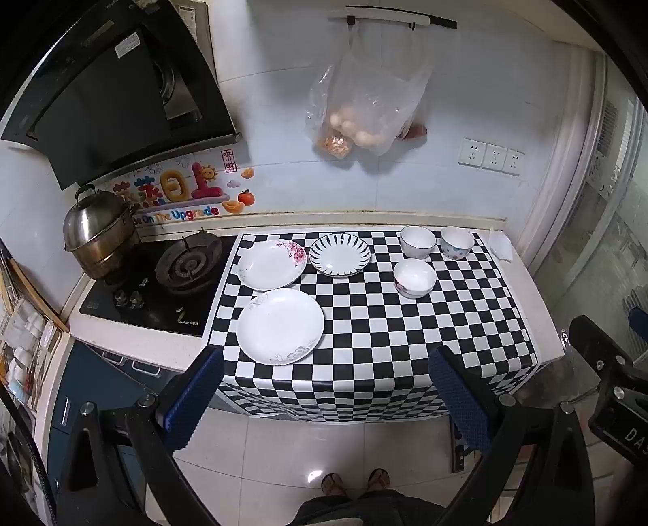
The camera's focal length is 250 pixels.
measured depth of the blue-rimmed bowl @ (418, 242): 681 millimeters.
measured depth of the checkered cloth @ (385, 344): 524 millimeters.
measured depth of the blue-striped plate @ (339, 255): 721 millimeters.
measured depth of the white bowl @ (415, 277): 606 millimeters.
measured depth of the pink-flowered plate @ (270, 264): 710 millimeters.
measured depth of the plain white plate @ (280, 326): 566 millimeters.
